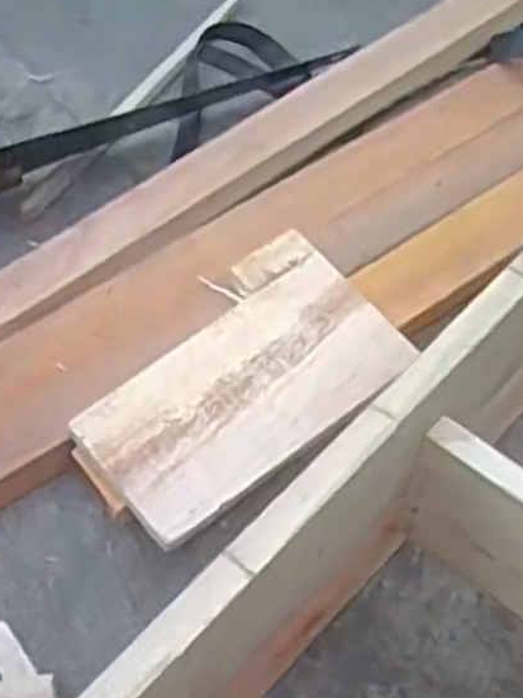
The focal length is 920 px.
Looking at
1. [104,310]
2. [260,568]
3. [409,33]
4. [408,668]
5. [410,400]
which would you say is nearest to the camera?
[260,568]

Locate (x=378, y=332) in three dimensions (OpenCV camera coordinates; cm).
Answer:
(8.5, -1.1, 69.4)

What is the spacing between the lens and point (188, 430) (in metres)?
0.65

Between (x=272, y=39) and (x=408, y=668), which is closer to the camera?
(x=408, y=668)

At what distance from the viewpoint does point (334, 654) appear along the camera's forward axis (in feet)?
2.00

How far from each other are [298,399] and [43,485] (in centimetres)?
19.8

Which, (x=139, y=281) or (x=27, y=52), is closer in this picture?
(x=139, y=281)

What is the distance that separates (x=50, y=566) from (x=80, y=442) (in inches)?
3.64

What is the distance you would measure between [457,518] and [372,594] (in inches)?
5.93

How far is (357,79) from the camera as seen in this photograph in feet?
3.02

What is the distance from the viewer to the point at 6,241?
2.709 feet

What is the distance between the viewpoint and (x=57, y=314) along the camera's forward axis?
729mm

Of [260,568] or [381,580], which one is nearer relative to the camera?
[260,568]

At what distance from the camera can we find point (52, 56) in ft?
3.20

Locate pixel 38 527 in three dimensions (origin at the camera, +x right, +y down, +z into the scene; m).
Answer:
(-0.163, 0.131, 0.652)

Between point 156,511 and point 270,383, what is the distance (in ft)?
0.42

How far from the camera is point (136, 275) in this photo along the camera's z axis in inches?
29.68

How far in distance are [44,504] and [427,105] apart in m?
0.51

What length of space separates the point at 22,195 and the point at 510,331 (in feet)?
1.69

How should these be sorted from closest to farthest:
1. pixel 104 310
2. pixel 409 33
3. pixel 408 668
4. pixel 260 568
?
pixel 260 568 → pixel 408 668 → pixel 104 310 → pixel 409 33

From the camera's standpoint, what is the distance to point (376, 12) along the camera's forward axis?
1.00 metres

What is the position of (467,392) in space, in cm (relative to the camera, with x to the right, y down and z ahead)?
(11.0, 2.4, 50.5)

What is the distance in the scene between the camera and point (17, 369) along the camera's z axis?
2.280ft
